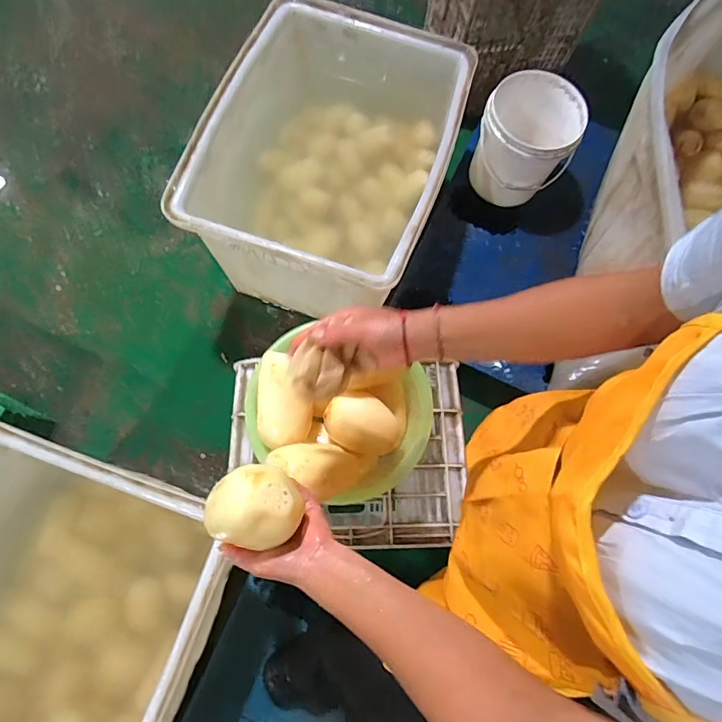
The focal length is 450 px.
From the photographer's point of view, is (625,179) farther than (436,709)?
Yes

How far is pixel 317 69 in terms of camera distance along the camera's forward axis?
1.459m

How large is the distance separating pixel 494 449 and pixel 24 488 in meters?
0.978

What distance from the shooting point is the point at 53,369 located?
4.591ft

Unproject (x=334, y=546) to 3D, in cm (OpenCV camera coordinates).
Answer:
(-2.6, 18.2, 44.1)

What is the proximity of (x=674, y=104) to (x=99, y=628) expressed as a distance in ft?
6.450

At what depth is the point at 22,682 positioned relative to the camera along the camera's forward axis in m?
0.977

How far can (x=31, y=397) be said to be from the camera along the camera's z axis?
54.53 inches

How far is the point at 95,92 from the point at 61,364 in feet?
3.600

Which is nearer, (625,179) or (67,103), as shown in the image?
(625,179)

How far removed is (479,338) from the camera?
433mm

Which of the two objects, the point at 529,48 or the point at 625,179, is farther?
the point at 529,48

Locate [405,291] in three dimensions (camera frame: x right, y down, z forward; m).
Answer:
(0.135, -0.212, 1.357)

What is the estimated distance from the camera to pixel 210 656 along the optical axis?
3.134 feet

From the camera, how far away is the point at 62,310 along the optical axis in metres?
1.472

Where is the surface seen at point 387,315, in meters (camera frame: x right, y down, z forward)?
(0.026, -0.044, 0.438)

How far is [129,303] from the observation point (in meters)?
1.467

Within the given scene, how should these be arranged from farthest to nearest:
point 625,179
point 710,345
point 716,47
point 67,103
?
point 67,103, point 716,47, point 625,179, point 710,345

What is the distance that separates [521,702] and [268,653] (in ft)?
2.839

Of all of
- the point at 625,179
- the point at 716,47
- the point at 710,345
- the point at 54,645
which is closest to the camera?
the point at 710,345

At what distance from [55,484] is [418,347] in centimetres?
97.1

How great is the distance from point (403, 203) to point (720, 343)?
1.189 m

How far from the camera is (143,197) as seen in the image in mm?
1642
